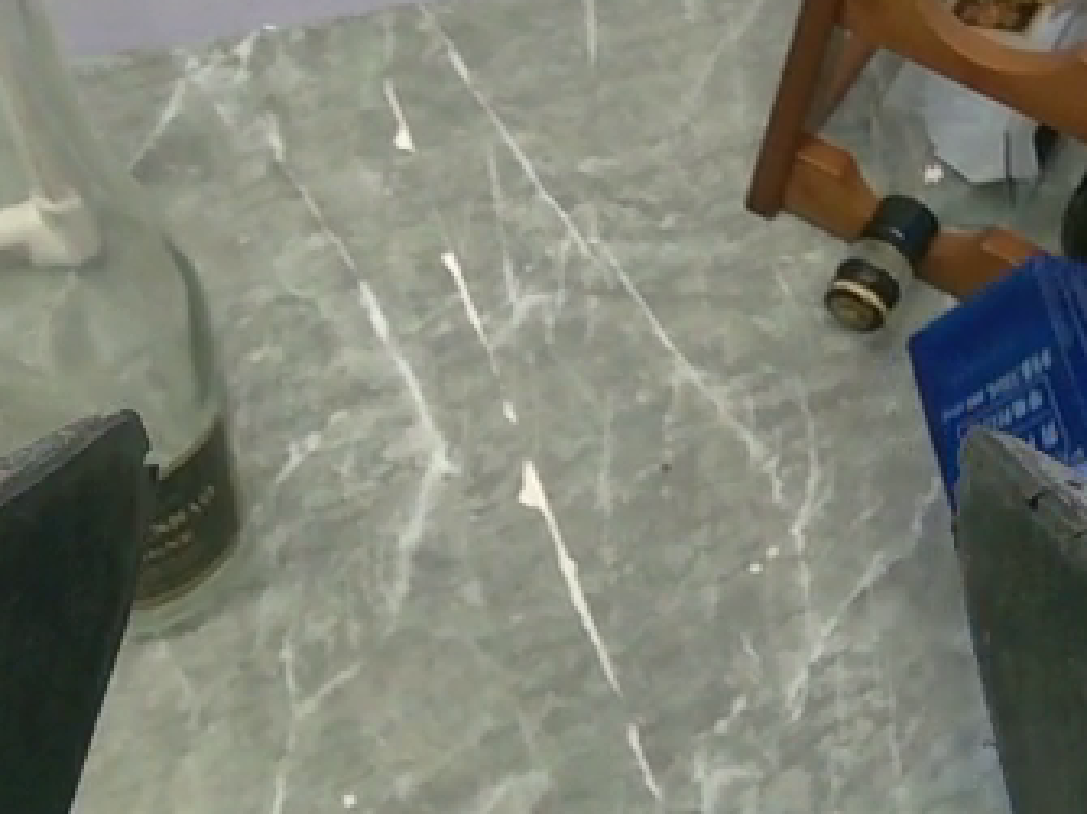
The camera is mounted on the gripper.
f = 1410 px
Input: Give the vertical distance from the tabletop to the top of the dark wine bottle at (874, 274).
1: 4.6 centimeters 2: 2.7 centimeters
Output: 1
